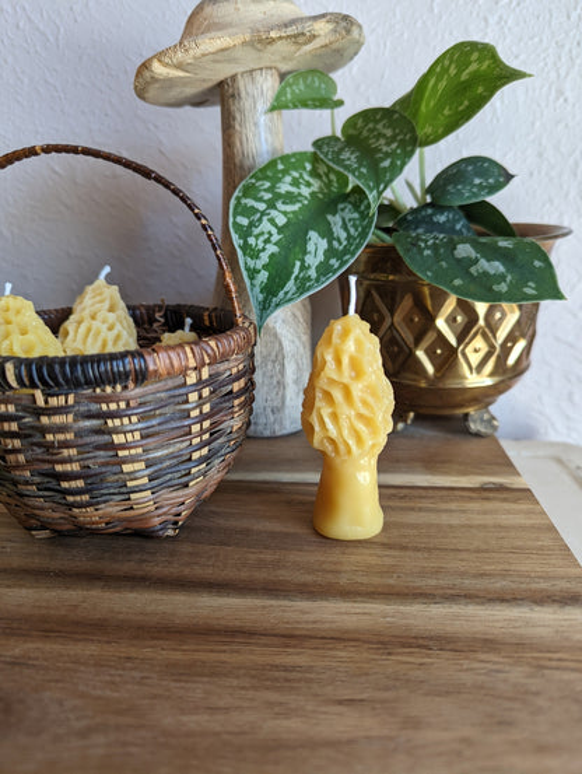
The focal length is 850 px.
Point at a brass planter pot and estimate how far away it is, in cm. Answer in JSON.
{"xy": [444, 336], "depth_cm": 43.4}
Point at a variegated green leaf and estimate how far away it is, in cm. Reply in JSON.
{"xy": [295, 228], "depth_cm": 37.5}
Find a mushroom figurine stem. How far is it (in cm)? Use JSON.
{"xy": [286, 322], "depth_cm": 45.8}
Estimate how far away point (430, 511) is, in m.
0.39
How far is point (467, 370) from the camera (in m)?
0.44
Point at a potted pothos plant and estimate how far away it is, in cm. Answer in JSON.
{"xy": [372, 203], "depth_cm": 36.8}
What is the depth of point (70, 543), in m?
0.37
